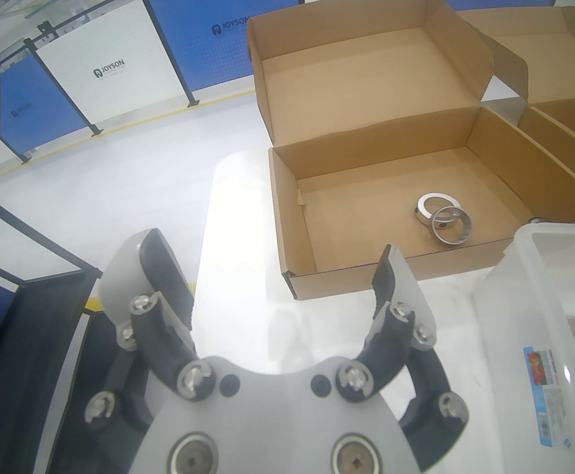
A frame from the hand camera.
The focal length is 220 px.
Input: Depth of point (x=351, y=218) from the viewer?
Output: It's about 29.7 centimeters away.
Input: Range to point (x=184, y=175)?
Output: Roughly 177.4 centimeters from the viewpoint.
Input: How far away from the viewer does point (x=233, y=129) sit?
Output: Roughly 208.4 centimeters from the viewpoint.
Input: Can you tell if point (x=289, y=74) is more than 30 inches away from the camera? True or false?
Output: false
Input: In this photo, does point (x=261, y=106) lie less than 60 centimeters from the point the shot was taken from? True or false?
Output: true
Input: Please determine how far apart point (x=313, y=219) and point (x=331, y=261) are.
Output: They're about 7.2 centimeters apart.
